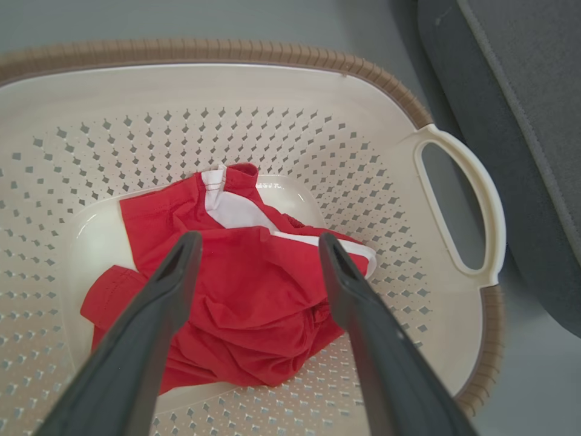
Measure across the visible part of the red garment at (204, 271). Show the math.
Real span ≈ 17.2 cm
Edges: (190, 177), (220, 380)
Span in pixels = √((220 − 190)² + (380 − 177)²) = 205 px
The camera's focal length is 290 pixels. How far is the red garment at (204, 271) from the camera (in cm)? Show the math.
Distance from the camera = focal length × real span / span in pixels = 290 × 17.2 / 205 = 24.3 cm
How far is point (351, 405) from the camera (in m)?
0.189
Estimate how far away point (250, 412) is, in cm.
20.8
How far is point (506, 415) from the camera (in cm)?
41.3
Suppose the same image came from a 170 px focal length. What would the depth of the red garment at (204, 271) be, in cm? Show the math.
Distance from the camera = focal length × real span / span in pixels = 170 × 17.2 / 205 = 14.3 cm
